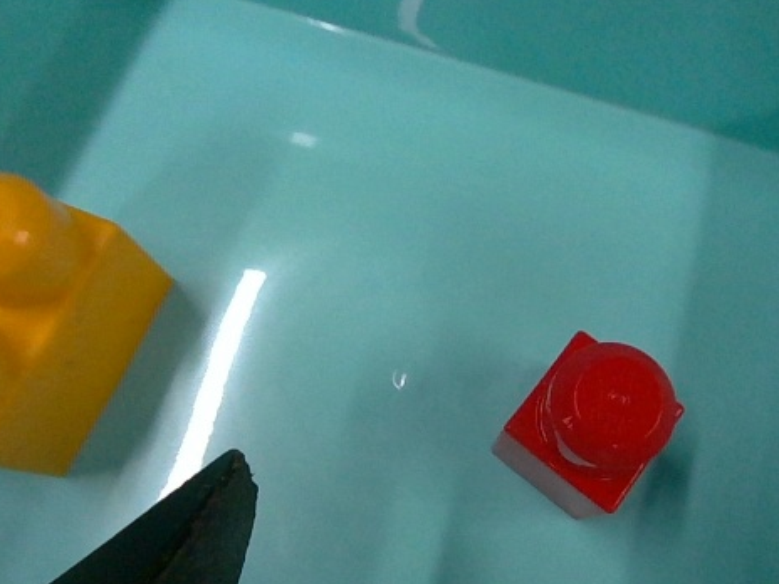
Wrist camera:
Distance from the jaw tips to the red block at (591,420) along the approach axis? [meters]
0.027 meters.
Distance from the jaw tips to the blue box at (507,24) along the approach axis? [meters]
0.137 meters.
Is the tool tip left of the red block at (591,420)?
Yes.
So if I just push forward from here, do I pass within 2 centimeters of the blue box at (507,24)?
No.
